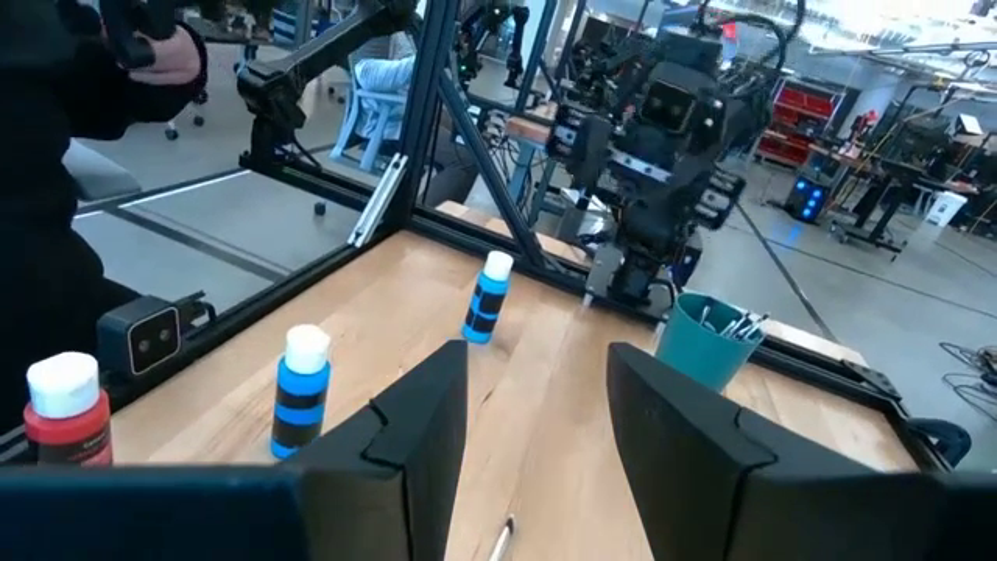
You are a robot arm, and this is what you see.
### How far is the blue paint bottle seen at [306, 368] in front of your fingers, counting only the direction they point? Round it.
~19 centimeters

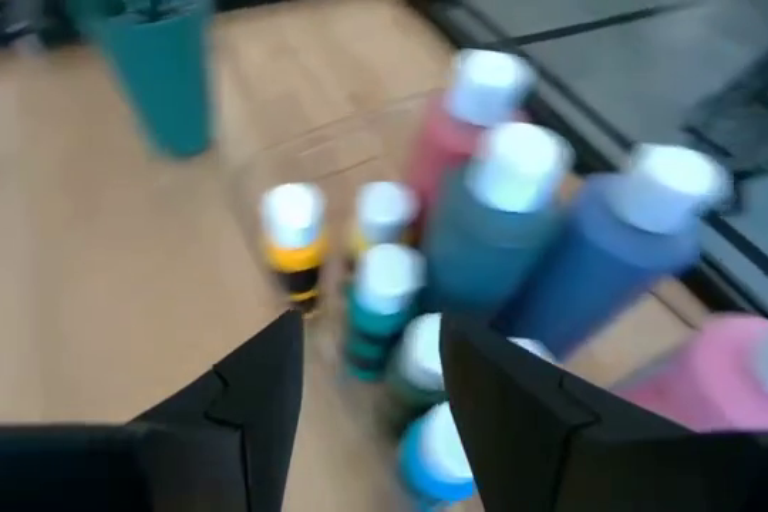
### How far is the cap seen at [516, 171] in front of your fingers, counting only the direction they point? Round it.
~7 centimeters

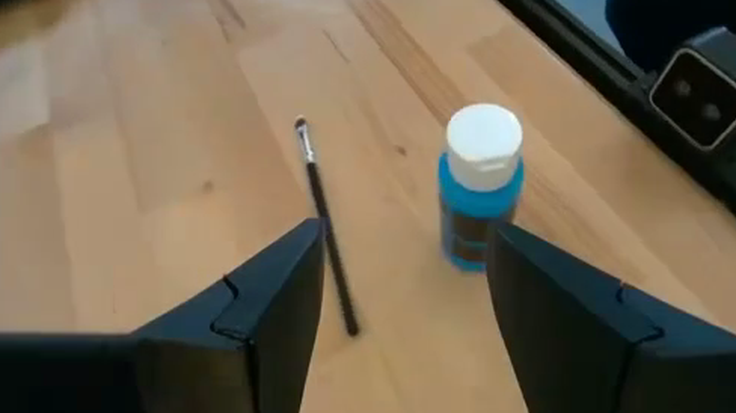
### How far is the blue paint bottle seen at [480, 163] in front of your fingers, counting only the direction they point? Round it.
~6 centimeters

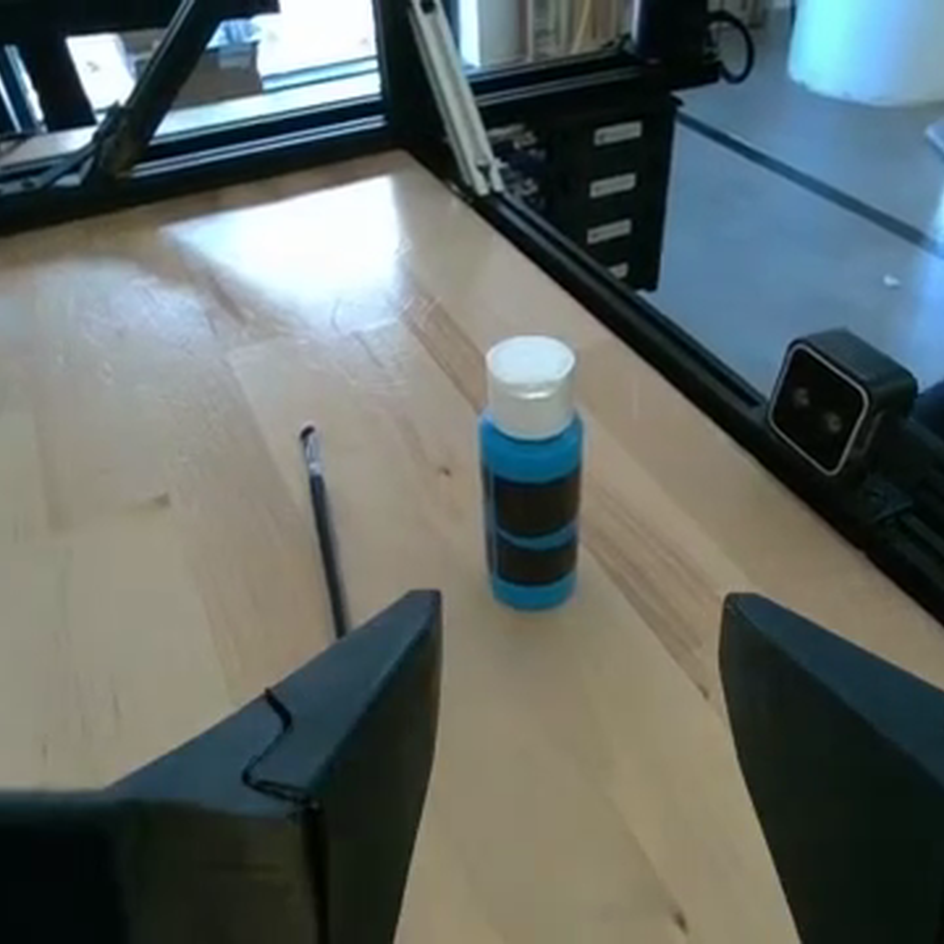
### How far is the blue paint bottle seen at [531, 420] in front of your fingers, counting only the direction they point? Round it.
~15 centimeters

